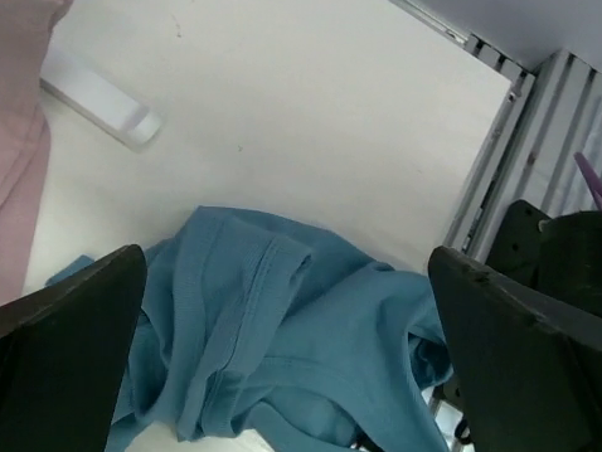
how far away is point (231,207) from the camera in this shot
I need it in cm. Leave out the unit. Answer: 38.1
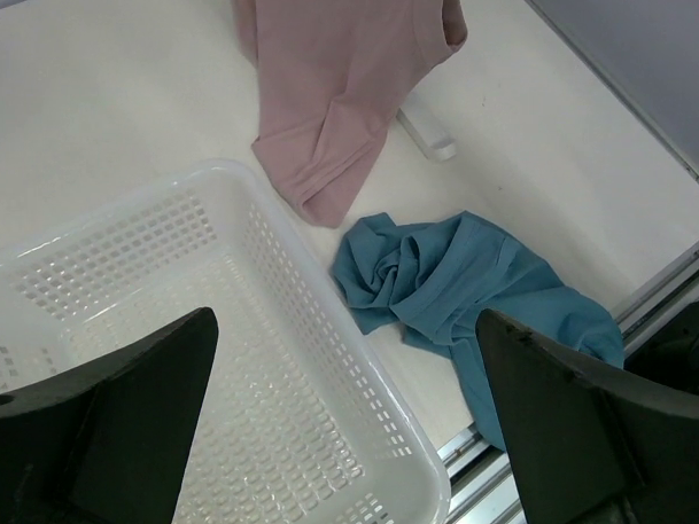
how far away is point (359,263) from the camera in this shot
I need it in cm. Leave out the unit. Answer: 45.4
